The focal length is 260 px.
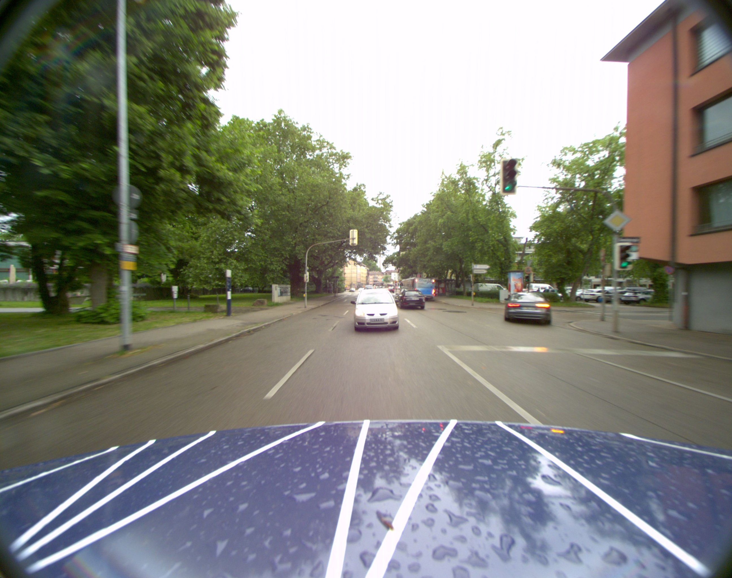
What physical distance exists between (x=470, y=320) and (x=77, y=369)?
1406 cm

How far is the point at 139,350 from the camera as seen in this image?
706cm

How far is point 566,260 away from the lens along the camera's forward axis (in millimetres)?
26073

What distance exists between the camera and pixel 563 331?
10.5 meters

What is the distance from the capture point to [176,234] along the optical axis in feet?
82.8

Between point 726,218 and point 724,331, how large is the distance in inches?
145

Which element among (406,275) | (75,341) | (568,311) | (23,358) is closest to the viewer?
(23,358)

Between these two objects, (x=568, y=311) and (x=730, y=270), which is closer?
(x=730, y=270)

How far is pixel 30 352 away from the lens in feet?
20.5

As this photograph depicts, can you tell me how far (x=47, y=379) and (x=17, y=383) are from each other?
35cm

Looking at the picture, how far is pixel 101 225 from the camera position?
9.19 m

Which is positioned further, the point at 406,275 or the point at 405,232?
the point at 406,275

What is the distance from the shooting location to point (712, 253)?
8.35 metres

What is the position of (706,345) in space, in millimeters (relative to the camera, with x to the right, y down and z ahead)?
(9921, 1567, 7530)

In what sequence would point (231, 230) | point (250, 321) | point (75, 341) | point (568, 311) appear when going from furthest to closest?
point (231, 230), point (568, 311), point (250, 321), point (75, 341)

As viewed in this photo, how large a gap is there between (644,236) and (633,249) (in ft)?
1.96

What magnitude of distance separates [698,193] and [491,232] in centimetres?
2211

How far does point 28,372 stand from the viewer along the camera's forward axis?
5.15 metres

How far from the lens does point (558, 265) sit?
86.5ft

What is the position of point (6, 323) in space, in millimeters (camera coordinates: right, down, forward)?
(-14348, 1274, 10220)

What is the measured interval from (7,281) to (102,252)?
40272 mm

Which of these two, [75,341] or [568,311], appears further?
[568,311]

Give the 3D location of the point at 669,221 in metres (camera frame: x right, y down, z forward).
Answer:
(11.20, -2.60, 9.52)
